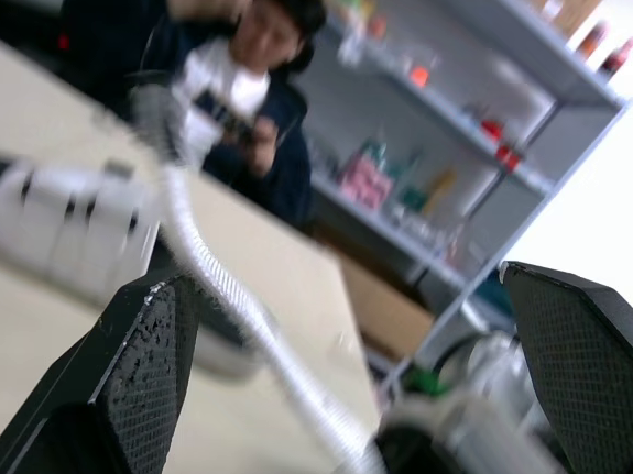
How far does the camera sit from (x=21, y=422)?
0.055 m

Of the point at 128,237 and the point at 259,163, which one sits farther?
the point at 259,163

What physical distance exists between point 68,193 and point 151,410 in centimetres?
25.5

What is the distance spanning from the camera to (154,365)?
0.239ft

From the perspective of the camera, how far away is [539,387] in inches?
3.41

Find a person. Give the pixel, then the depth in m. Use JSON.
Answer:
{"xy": [239, 43], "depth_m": 1.099}

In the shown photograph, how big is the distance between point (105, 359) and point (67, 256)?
263 mm

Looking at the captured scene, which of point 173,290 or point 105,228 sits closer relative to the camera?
point 173,290

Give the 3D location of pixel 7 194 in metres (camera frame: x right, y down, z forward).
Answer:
(-0.195, -0.027, 0.272)

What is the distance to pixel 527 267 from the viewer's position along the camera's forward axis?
0.096 meters

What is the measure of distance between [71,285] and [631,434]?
31.4 centimetres

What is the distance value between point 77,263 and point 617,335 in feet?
0.998

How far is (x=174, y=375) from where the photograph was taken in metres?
0.082

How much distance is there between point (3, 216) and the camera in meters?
0.276

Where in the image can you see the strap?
[200, 253]

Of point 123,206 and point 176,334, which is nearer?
point 176,334

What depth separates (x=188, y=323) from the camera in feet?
0.300

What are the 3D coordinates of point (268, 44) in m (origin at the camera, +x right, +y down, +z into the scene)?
(-0.121, -0.486, 1.095)

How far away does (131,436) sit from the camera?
6.4 centimetres
